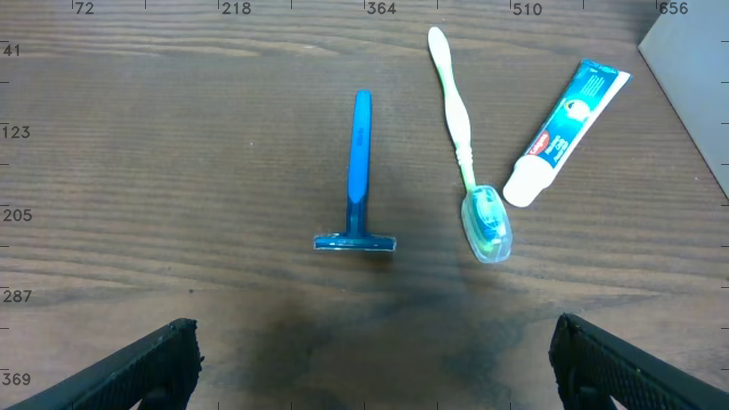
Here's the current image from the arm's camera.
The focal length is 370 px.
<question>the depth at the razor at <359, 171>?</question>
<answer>20.8 cm.</answer>
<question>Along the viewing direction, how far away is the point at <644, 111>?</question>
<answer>24.5 cm.</answer>
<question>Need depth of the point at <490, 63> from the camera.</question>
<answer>27.0 cm.</answer>
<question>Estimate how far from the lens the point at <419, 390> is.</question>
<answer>16.5 cm.</answer>
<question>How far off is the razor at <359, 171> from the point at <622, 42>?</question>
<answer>23.7 cm.</answer>
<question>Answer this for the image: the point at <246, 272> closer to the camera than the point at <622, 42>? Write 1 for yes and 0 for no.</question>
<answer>1</answer>
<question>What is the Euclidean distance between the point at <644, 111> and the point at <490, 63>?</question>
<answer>10.7 cm.</answer>
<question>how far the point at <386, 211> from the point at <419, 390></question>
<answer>9.2 cm.</answer>
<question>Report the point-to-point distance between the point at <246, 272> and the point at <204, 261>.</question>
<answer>2.5 cm.</answer>
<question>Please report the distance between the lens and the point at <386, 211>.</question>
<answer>21.0 cm.</answer>
